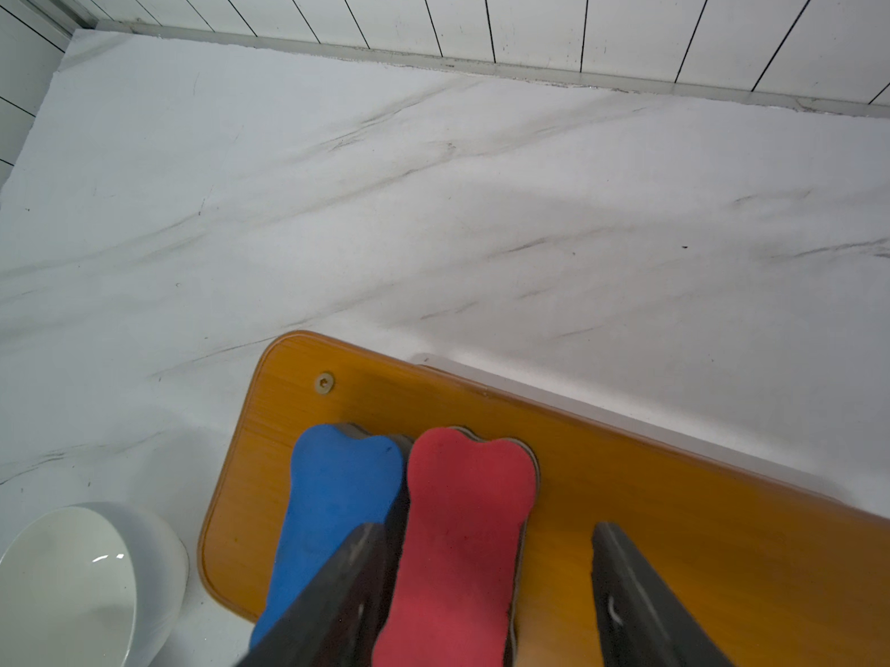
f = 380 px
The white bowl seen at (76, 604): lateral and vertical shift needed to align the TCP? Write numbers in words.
Left by thirty centimetres, down by twenty centimetres.
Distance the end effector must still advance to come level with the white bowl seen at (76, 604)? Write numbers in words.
Ten centimetres.
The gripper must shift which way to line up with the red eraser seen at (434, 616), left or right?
Left.
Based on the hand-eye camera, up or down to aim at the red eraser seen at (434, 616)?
Down.
